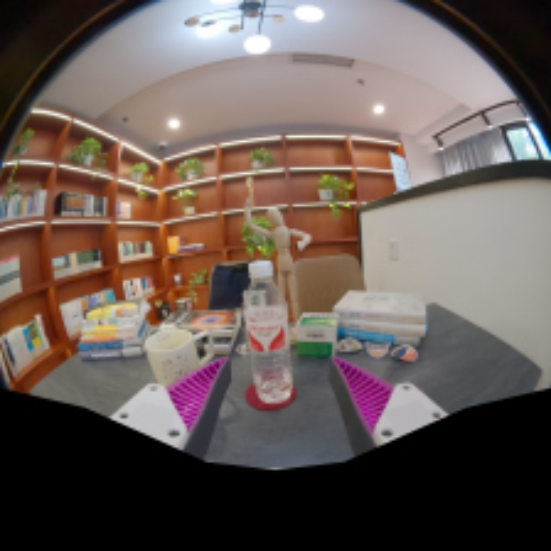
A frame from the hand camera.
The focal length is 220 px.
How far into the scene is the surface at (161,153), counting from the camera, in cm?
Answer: That's 215.7 centimeters.
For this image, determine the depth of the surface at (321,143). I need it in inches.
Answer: Close to 90.2 inches.
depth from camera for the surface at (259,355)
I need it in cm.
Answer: I'd say 27.6 centimeters.
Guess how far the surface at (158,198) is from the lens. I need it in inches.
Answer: Around 88.1 inches.
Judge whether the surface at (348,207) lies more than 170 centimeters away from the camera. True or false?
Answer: true
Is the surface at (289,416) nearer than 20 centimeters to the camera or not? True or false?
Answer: false
